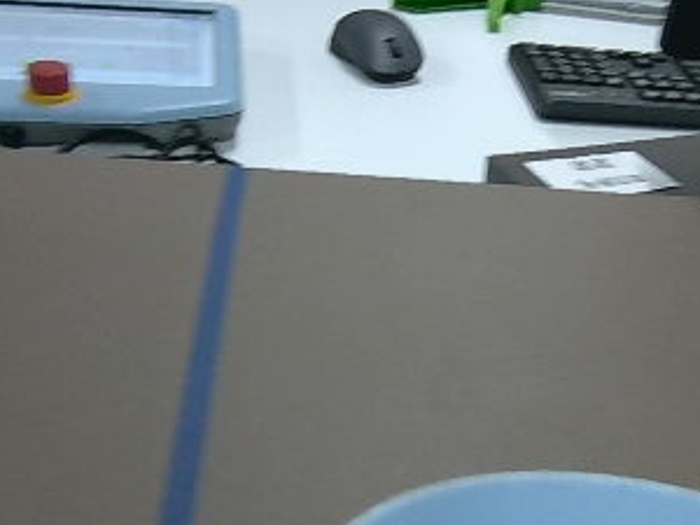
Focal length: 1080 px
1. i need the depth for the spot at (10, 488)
around 33 cm
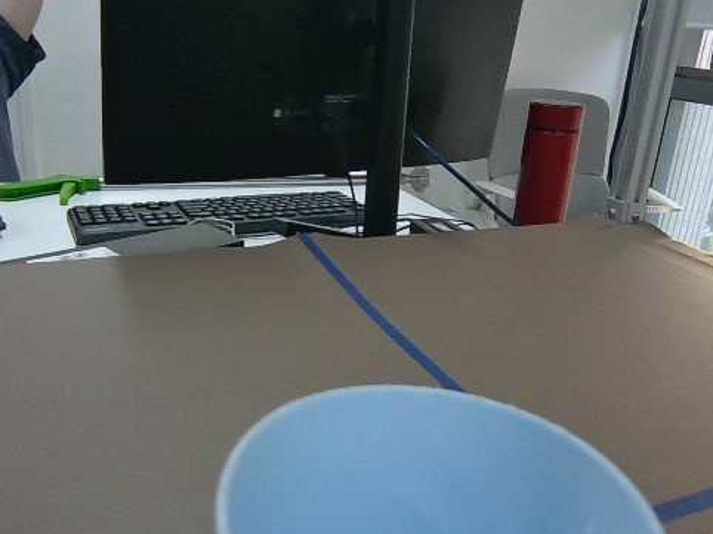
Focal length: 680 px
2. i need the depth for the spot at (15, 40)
around 144 cm
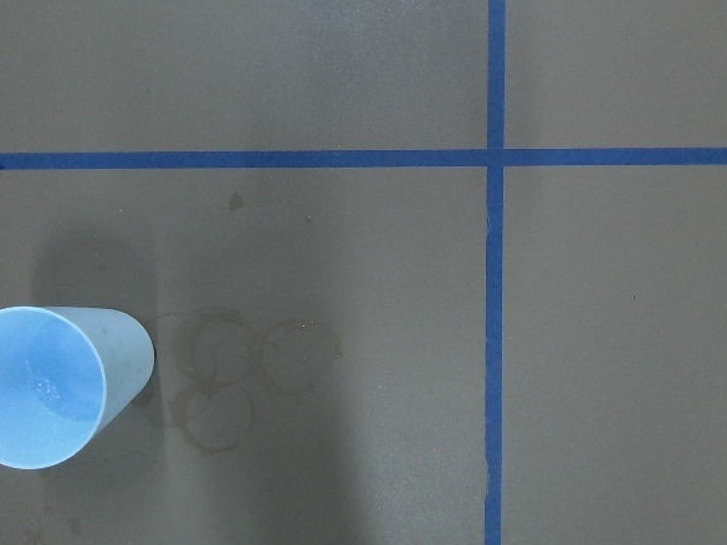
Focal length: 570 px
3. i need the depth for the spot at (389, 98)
around 34 cm
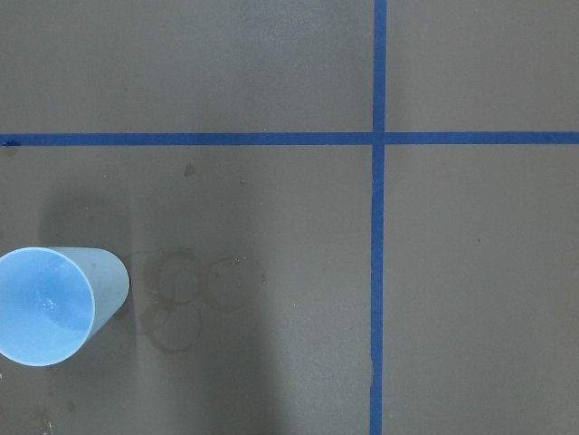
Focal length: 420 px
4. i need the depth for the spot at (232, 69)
around 34 cm
